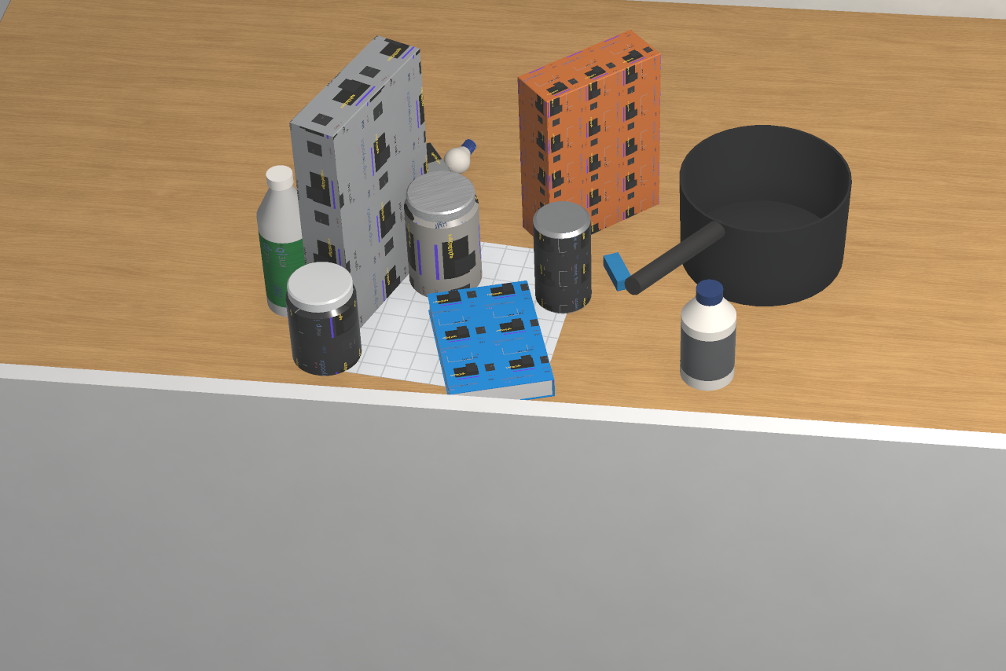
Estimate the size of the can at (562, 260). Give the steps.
Actual span ≈ 13.2 cm
Endpoints: (561, 201), (563, 313)
Span in the image = √((563 − 561)² + (313 − 201)²) = 112 px
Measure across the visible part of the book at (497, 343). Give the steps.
Actual span ≈ 12.0 cm
Endpoints: (438, 352), (542, 337)
Span in the image = √((542 − 438)² + (352 − 337)²) = 105 px
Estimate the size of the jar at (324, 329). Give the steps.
Actual span ≈ 12.9 cm
Endpoints: (316, 263), (330, 375)
Span in the image = √((330 − 316)² + (375 − 263)²) = 113 px
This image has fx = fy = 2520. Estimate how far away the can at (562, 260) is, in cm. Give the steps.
Depth = focal length × actual span ÷ span in the image = 2520 × 13.2 ÷ 112 = 297.0 cm
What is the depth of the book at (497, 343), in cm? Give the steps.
Depth = focal length × actual span ÷ span in the image = 2520 × 12.0 ÷ 105 = 288.0 cm
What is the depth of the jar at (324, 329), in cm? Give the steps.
Depth = focal length × actual span ÷ span in the image = 2520 × 12.9 ÷ 113 = 287.7 cm
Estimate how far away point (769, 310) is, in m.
2.92
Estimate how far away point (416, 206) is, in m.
2.87
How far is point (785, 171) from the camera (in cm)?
303.2
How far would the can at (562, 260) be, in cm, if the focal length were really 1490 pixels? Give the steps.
Depth = focal length × actual span ÷ span in the image = 1490 × 13.2 ÷ 112 = 175.6 cm
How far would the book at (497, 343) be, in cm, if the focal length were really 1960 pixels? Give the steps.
Depth = focal length × actual span ÷ span in the image = 1960 × 12.0 ÷ 105 = 224.0 cm
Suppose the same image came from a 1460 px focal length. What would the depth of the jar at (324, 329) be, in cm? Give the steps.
Depth = focal length × actual span ÷ span in the image = 1460 × 12.9 ÷ 113 = 166.7 cm
